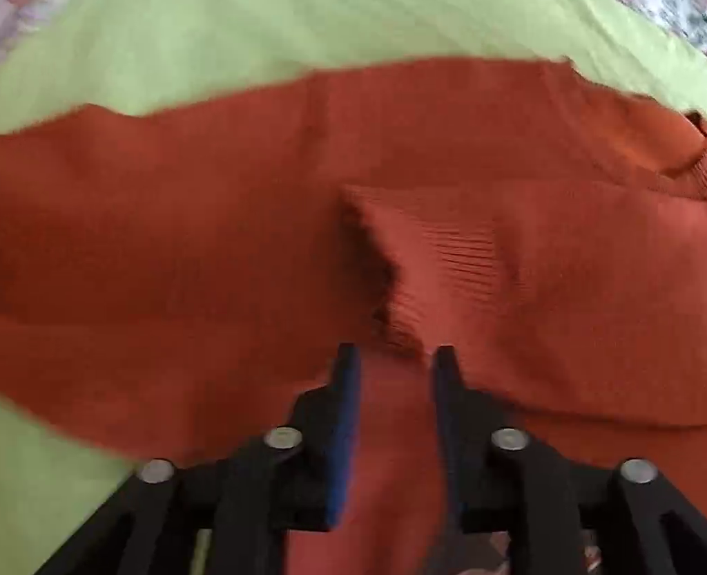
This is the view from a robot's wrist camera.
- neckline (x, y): (705, 163)
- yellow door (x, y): Not visible.
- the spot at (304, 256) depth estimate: 6.2 inches.
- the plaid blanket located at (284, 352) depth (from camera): Not in the image.
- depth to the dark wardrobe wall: Not found.
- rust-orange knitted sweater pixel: (197, 224)
